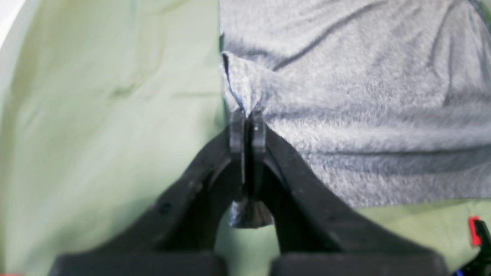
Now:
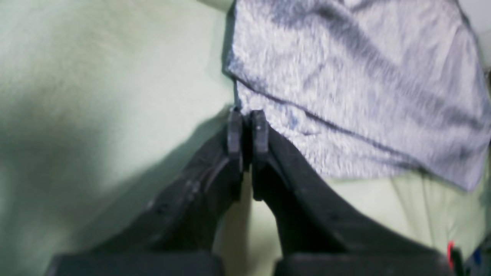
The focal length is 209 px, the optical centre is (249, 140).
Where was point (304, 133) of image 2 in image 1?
hidden
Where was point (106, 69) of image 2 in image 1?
[159, 146]
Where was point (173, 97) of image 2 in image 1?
[192, 150]
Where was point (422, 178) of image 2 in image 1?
[406, 160]
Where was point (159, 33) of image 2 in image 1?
[180, 121]
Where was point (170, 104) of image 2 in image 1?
[191, 155]
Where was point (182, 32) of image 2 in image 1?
[191, 116]
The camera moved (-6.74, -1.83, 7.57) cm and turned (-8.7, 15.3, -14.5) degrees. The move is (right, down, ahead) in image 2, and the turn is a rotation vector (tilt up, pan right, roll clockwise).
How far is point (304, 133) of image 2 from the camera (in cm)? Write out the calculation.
Same point in image 1: hidden, so can't triangulate
Depth by eye ≈ 14.1 cm
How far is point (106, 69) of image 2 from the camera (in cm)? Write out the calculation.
Same point in image 1: (159, 146)
Lens distortion: small
Corrected for the turn = (159, 146) rotated by (8.7, -15.3, 14.5) degrees = (86, 77)
Disparity in x = 86 - 106 = -20 px
Pixels from centre = 86 - 249 = -163 px
Depth = (focal length · move right - pixels from centre · move ahead) / disparity = (209 · (-6.74) - (-163) · 7.57) / (-20) = (-1408.66 - (-1233.91)) / (-20) = -174.75 / (-20) = 8.7 cm
